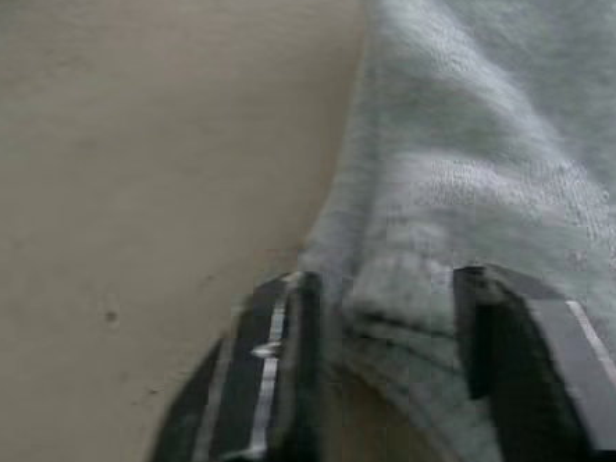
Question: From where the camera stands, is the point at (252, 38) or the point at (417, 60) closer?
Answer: the point at (417, 60)

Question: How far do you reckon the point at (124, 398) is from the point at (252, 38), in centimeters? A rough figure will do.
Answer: ~11 centimeters

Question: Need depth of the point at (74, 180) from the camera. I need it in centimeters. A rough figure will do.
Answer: ~13 centimeters

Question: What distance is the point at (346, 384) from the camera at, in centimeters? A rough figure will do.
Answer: ~10 centimeters

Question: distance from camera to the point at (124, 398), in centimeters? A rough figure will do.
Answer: ~11 centimeters

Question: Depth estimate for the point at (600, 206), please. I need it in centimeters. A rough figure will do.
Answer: ~12 centimeters

